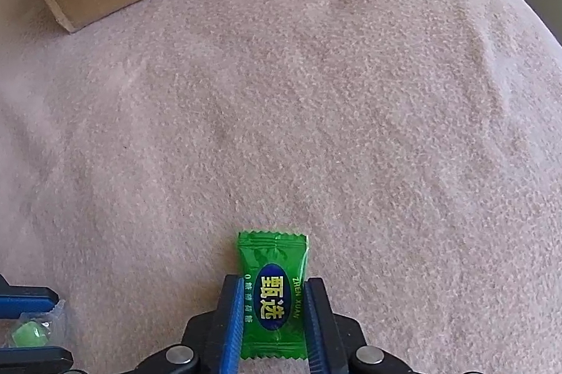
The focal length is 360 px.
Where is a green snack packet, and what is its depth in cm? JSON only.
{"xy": [271, 256], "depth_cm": 12.5}
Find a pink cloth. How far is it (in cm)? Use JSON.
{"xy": [374, 98], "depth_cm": 14.7}
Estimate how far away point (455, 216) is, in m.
0.13
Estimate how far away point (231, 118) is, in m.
0.15
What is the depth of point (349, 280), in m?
0.13
